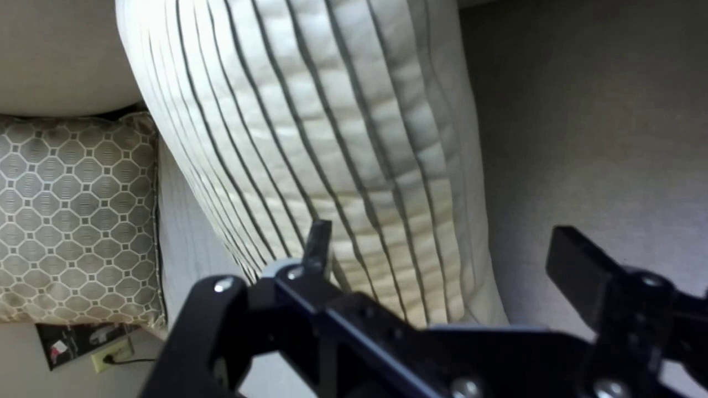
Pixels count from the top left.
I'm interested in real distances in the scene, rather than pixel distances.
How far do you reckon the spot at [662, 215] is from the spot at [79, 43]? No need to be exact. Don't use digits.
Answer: fifty-eight centimetres
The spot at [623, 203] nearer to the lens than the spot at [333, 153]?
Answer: no
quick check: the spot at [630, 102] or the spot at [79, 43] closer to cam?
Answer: the spot at [630, 102]
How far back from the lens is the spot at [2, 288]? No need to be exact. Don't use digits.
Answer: eighty centimetres
